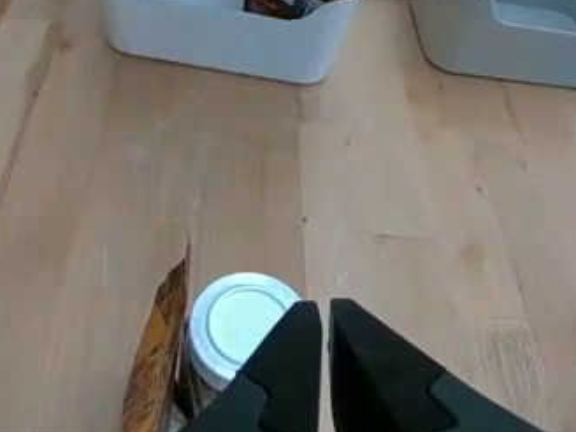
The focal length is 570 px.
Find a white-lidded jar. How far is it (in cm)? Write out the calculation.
Location: (236, 329)
Edge pixels: (187, 372), (266, 276)
Size in the image = √((266 - 187)² + (372 - 276)²) = 124 px
Real size ≈ 4.5 cm
Depth = focal length · real size / size in the image = 570 · 4.5 / 124 = 20.7 cm
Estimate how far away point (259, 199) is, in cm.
37.7
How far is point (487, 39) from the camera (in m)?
0.459
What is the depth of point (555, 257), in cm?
38.6
